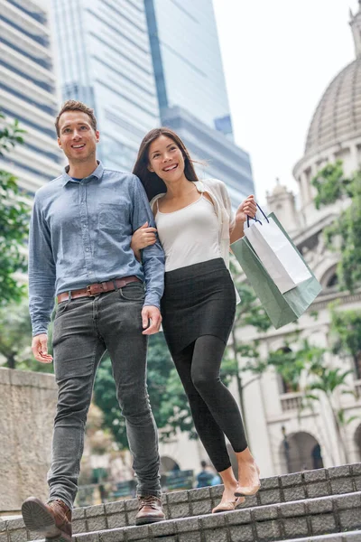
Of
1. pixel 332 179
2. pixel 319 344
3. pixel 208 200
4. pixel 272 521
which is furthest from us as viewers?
pixel 319 344

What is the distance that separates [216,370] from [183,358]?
0.81ft

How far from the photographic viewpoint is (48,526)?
141 inches

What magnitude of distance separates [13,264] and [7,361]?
14054mm

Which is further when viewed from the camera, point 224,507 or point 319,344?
point 319,344

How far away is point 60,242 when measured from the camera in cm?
425

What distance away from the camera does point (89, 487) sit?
28.1m

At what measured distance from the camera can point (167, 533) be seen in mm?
3930

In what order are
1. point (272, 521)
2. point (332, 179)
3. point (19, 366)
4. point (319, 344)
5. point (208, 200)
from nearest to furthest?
point (272, 521) → point (208, 200) → point (19, 366) → point (332, 179) → point (319, 344)

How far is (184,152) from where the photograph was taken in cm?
458

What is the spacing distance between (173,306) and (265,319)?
2740 cm

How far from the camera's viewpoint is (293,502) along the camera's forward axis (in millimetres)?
3838

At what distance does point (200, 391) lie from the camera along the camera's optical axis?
4.16 m

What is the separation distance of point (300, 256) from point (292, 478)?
52.7 inches

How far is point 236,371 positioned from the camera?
3156 cm

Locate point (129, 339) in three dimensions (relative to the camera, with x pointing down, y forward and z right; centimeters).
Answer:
(30, 407, -22)

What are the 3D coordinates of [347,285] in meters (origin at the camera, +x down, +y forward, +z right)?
(0.48, 32.19, 5.75)

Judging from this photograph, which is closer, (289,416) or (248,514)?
(248,514)

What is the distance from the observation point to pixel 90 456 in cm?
4522

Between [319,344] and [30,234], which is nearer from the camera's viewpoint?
[30,234]

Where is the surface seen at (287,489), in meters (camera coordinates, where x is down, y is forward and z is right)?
(1.18, 5.05, 0.58)

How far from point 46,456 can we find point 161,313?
10.6 ft

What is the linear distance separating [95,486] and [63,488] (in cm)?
2668
